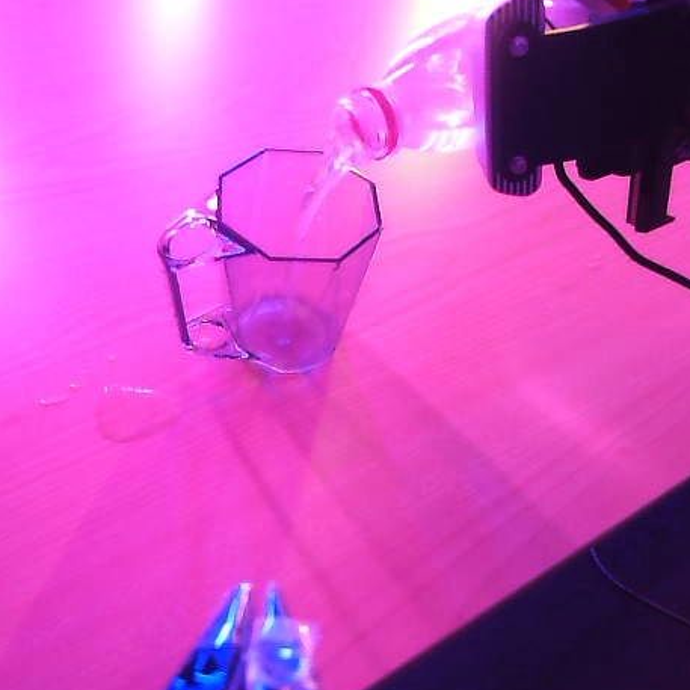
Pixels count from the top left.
### What forward distance along the approach axis separates the fingertips from the mug? Round it. Write numbers in words.
twenty-three centimetres

### Are the gripper and the mug aligned to within 3 centimetres? Reply YES or NO.
NO

